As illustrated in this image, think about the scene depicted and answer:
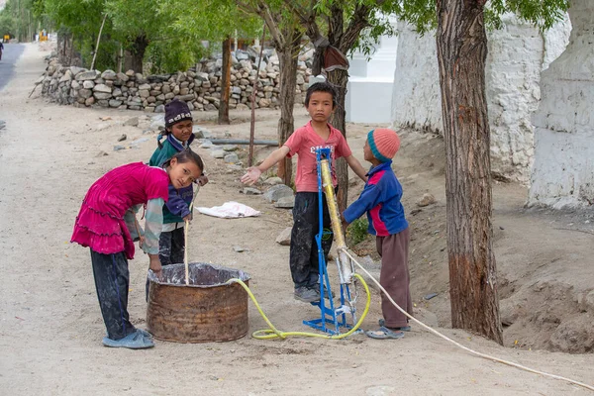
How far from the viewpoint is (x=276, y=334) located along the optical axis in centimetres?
503

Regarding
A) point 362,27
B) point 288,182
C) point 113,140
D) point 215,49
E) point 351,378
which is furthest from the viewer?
point 215,49

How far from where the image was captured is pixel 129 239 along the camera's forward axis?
485 cm

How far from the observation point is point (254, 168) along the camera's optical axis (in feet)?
16.7

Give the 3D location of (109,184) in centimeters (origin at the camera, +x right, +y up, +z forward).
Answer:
(-116, 8, 468)

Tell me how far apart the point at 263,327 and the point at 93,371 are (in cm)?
148

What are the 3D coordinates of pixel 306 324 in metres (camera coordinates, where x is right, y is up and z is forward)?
(0.07, -0.90, 5.40)

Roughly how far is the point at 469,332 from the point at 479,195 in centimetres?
101

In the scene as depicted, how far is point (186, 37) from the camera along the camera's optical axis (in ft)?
74.4

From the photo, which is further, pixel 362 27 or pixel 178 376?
pixel 362 27

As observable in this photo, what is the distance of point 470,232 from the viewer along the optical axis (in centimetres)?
546

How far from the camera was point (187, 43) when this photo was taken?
23.2 meters

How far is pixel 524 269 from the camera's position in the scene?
720 cm

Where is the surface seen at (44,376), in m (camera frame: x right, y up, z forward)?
(-1.39, -0.98, 4.16)

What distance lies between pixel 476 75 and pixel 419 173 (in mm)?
6739

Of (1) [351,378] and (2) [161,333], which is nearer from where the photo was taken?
(1) [351,378]

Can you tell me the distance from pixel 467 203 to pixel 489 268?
1.68ft

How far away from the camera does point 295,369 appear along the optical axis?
4.39 m

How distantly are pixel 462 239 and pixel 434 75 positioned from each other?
828 cm

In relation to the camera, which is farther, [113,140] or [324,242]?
[113,140]

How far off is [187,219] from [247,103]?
2078 centimetres

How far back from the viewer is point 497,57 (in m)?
11.3

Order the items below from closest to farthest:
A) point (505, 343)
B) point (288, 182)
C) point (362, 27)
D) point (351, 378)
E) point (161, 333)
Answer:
1. point (351, 378)
2. point (161, 333)
3. point (505, 343)
4. point (362, 27)
5. point (288, 182)
